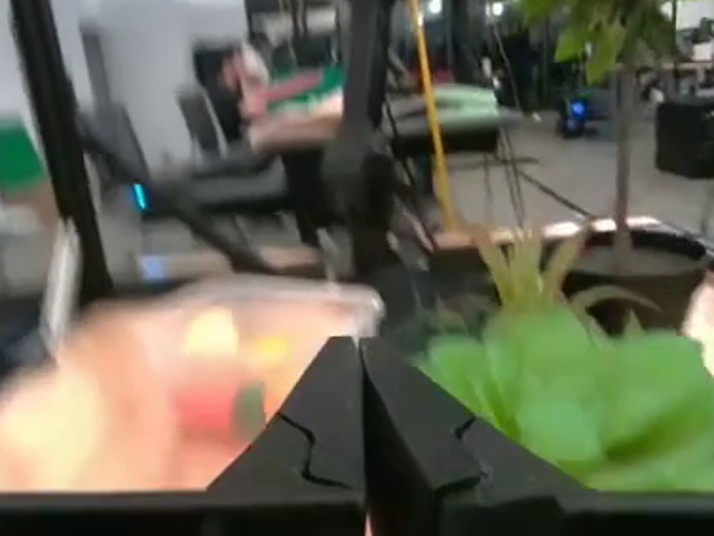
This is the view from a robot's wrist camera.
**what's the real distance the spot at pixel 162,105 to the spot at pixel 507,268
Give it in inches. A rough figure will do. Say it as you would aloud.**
one hundred fifty-six inches

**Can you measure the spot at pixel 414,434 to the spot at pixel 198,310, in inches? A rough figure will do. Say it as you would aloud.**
eighteen inches

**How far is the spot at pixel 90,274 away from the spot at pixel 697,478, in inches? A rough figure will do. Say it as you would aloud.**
twenty-nine inches

